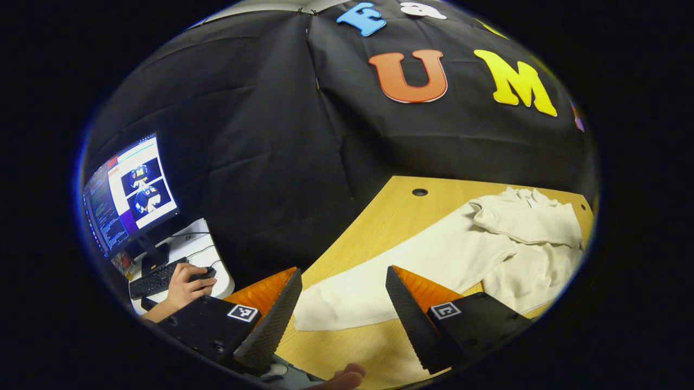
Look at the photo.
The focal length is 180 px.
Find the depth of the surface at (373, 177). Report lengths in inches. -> about 30.0 in
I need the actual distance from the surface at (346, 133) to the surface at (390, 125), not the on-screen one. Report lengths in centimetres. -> about 20.2 cm
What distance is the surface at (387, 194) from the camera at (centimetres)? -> about 57.1 cm
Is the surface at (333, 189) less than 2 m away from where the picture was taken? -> yes
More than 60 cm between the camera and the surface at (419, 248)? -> no
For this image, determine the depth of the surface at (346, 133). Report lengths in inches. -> about 27.9 in
